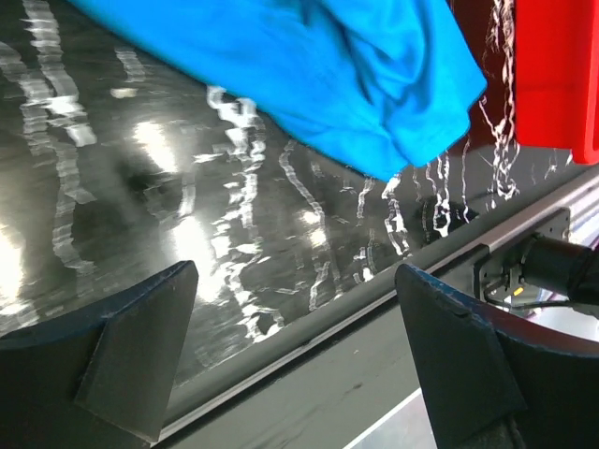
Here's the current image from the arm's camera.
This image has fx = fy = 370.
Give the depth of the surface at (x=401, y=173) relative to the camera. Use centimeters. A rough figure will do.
33
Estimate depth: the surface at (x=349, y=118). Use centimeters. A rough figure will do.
24
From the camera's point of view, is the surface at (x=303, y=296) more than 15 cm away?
yes
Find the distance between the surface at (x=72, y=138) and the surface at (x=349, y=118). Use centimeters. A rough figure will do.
17
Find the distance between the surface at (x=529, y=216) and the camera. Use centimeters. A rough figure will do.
46
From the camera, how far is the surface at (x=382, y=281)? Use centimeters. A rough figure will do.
35
